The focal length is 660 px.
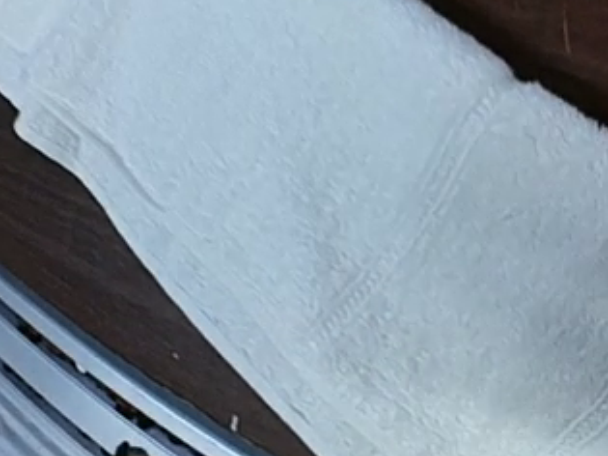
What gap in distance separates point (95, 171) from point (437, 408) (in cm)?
15.8

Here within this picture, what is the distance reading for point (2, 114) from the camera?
29.0 centimetres

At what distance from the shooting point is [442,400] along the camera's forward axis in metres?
0.176

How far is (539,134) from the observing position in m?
0.156

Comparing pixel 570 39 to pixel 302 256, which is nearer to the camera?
pixel 570 39

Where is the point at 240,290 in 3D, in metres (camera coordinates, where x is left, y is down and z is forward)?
(0.021, 0.020, 0.212)

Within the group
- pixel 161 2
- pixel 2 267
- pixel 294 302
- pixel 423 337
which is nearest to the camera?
pixel 423 337

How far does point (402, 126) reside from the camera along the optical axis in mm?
181

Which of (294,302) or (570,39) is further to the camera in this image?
(294,302)

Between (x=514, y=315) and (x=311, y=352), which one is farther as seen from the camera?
(x=311, y=352)

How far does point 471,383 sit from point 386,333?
2.8cm

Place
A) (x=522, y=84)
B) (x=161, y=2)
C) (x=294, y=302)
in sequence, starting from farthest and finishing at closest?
(x=161, y=2), (x=294, y=302), (x=522, y=84)

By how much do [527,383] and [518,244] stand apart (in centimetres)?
3.7

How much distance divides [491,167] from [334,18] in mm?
67

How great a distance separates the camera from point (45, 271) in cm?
27.6

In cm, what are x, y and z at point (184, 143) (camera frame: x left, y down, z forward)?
(4.2, -2.8, 22.4)

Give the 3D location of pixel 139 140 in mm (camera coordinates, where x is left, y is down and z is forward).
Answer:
(61, -31, 235)

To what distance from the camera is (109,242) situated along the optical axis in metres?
0.252

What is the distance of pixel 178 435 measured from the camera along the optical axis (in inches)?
9.35

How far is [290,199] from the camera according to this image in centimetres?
20.1

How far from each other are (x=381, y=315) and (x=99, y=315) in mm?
128

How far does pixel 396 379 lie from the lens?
0.182 metres
